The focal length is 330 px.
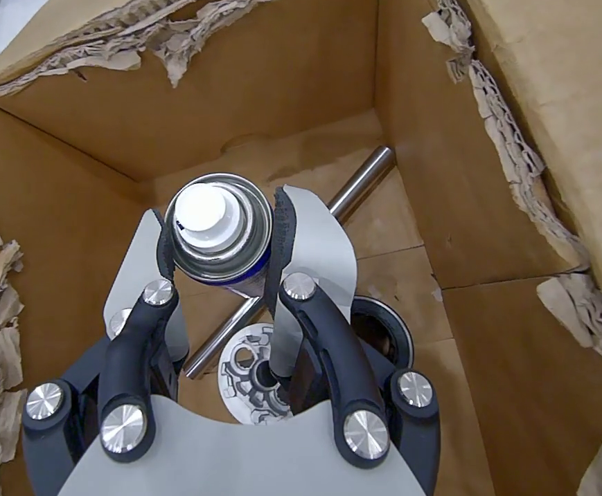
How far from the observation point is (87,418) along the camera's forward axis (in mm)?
70

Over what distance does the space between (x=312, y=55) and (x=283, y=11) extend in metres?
0.038

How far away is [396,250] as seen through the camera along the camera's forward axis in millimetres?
245

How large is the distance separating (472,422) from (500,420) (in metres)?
0.046

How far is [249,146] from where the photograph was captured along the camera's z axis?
0.277 meters

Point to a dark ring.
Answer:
(388, 327)

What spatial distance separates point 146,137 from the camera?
0.740ft

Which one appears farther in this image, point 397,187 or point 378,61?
point 397,187

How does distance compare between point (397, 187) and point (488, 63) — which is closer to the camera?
point (488, 63)

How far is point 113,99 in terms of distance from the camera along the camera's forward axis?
6.95 inches

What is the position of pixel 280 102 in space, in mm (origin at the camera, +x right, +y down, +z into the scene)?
(-16, -100, 221)

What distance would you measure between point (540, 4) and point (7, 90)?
9.23 inches

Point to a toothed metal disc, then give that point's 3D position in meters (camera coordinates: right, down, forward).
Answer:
[249,376], at (-0.032, 0.075, 0.199)

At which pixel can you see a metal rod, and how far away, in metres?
(361,177), 0.248 metres

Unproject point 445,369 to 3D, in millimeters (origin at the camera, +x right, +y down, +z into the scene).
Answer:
(90, 77, 229)

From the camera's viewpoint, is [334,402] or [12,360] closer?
[334,402]

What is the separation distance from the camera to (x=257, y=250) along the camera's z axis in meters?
0.110

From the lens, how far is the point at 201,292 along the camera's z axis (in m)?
0.270

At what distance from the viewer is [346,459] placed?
0.205 ft

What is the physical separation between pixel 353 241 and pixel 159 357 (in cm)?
18.7
